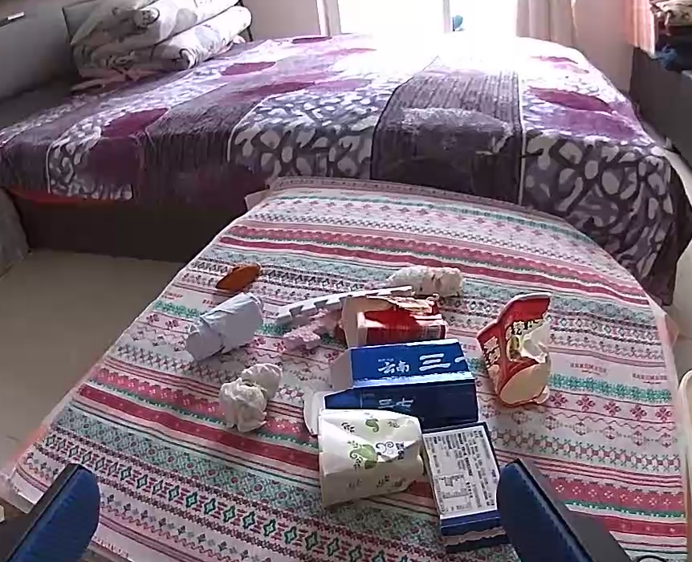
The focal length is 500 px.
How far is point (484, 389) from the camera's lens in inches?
17.50

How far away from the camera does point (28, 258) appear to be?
130.0cm

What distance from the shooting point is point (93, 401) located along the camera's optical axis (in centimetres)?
45.4

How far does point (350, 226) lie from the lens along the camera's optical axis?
700 millimetres

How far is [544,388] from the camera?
1.425ft

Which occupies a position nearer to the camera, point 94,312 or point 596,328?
point 596,328

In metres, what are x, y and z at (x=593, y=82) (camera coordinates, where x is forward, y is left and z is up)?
(1.146, -0.676, 0.548)

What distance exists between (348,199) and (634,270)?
0.49m

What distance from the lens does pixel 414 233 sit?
2.198 feet

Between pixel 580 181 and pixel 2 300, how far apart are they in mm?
1394

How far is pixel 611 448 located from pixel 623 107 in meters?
0.90

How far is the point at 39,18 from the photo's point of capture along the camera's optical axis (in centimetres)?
154.9

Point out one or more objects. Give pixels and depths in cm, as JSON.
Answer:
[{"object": "striped cloth", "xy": [277, 515], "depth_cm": 35.0}, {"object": "red snack bag", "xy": [518, 347], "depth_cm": 41.4}, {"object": "purple bed", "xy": [373, 122], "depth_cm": 86.4}, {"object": "crumpled tissue", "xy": [250, 395], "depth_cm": 41.4}, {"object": "red box", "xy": [393, 323], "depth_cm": 47.7}, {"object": "green-and-white tissue pack", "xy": [369, 455], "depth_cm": 35.0}]

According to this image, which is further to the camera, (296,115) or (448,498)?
(296,115)

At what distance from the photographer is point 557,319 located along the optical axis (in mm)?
522

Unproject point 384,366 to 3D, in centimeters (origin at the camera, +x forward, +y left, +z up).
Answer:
(43.4, -3.4, -7.5)

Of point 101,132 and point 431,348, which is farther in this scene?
point 101,132

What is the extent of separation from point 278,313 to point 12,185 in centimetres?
114.1
